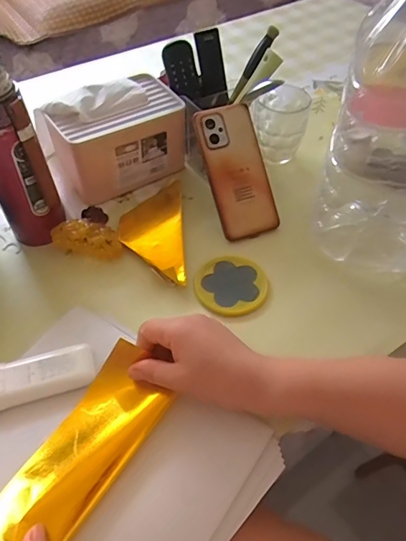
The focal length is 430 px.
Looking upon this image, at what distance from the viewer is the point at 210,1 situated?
1382 millimetres

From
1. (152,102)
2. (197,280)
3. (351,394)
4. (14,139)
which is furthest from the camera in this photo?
(152,102)

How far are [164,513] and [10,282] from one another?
318 millimetres

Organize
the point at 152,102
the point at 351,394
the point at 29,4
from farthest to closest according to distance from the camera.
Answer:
the point at 29,4
the point at 152,102
the point at 351,394

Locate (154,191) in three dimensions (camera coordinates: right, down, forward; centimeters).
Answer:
(-7.0, -11.4, 62.4)

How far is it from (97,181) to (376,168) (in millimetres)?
389

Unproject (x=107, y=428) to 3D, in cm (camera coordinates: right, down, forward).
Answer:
(-8.3, 13.9, 37.9)

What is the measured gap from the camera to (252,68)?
1.875 feet

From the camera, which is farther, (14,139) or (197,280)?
(197,280)

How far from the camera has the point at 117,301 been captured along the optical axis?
0.513 meters

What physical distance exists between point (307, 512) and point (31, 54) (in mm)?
1332

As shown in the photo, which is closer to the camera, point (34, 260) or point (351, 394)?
point (351, 394)

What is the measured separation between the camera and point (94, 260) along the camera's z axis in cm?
53.9

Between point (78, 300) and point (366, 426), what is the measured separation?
340 mm

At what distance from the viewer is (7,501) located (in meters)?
0.343

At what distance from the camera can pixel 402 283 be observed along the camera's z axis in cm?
50.9

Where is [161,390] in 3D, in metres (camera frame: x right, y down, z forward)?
(-0.037, 0.109, 0.392)

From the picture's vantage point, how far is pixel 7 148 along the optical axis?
443 mm

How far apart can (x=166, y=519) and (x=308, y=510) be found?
0.701 meters

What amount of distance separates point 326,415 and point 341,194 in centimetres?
33.8

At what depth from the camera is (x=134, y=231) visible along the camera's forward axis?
553 mm

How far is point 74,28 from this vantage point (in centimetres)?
122.0

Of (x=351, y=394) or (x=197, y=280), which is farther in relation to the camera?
(x=197, y=280)
